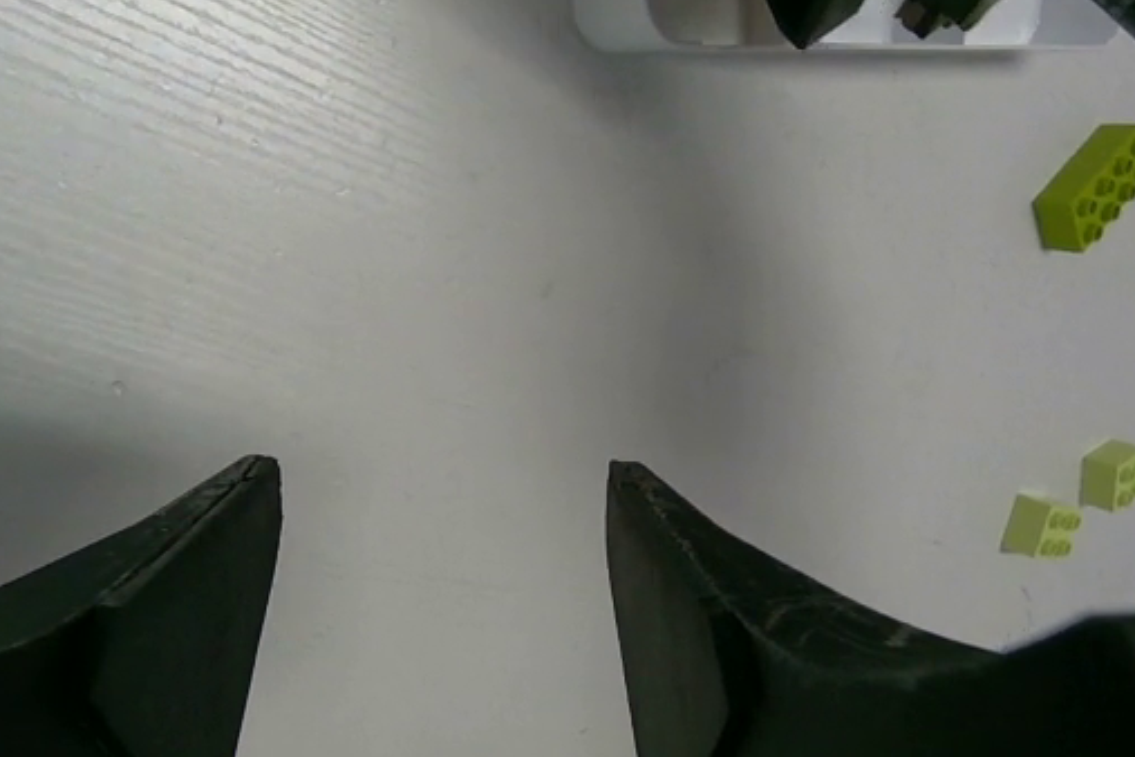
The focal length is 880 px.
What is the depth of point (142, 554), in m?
0.099
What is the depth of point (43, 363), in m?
0.234
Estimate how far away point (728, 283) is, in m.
0.348
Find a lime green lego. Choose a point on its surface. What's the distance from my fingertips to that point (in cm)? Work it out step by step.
Where the fingertips would meet: pixel (439, 479), depth ≈ 14.9 cm
Lime green lego: pixel (1107, 171), depth ≈ 42.9 cm
Forward = object depth - fingertip depth = 42.9 - 14.9 = 28.0 cm
Right of the fingertips ≈ 31.9 cm
Down from the fingertips ≈ -12.0 cm
Distance = sqrt(forward^2 + right^2 + down^2) = sqrt(28.0^2 + 31.9^2 + (-12.0)^2) = 44.1 cm
